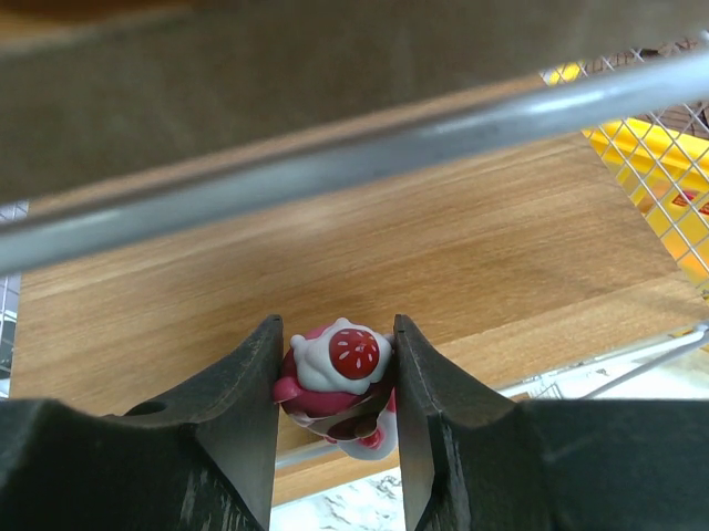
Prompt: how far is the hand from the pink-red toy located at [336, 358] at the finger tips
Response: 3.3 cm

